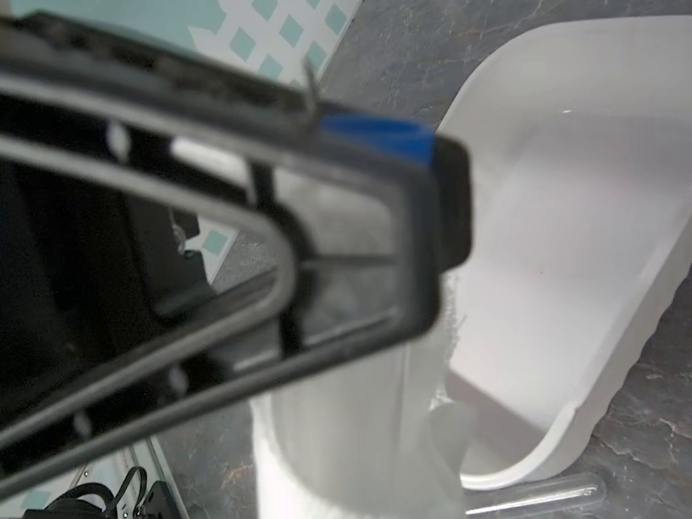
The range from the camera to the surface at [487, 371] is 303 millimeters.
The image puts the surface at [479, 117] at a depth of 337 millimeters.
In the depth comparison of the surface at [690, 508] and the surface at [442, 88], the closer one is the surface at [690, 508].
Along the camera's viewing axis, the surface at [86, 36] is 60 millimeters out.
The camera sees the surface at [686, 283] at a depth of 252 millimeters.
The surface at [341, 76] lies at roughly 601 millimeters from the camera.
